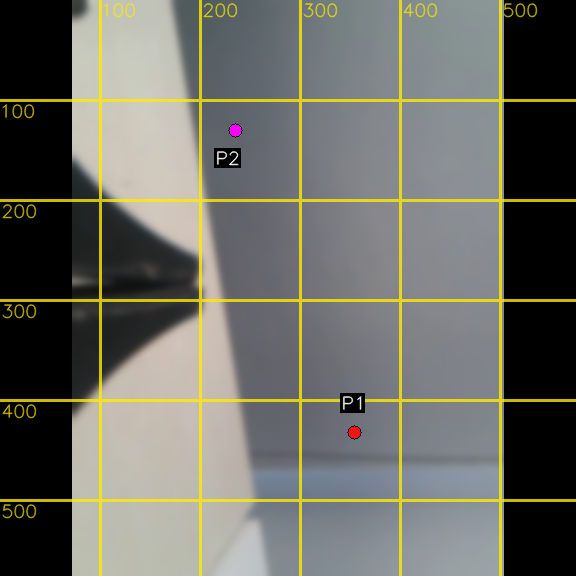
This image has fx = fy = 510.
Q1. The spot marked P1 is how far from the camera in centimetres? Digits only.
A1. 96.1

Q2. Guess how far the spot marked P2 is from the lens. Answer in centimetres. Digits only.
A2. 90.5

